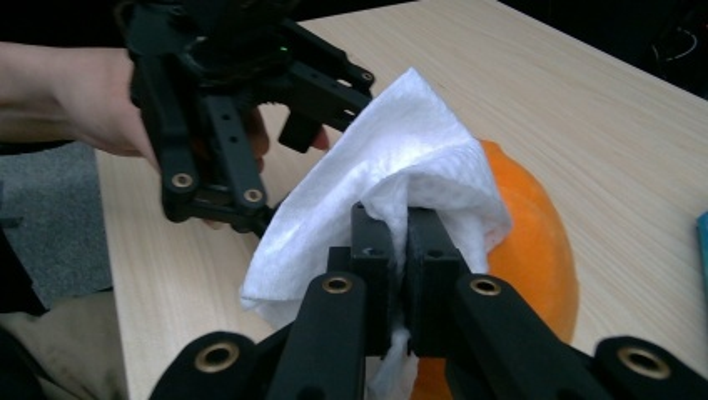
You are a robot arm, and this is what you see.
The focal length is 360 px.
**Out of the spot at pixel (622, 214) and the spot at pixel (668, 19), which is closer in?**
spot at pixel (622, 214)

**Out of the spot at pixel (456, 364) and the spot at pixel (520, 210), which is closer in?**
spot at pixel (456, 364)

**Out of the spot at pixel (483, 197) and the spot at pixel (363, 312), which is closer in?**
spot at pixel (363, 312)

**How far away from the viewer does the spot at pixel (445, 334) sit (cm)? Round it. Number only.**
7

**What's the as-the-crow-flies distance from the spot at pixel (363, 312) to the spot at pixel (456, 364) (cm)? Round it. Number only.**
2

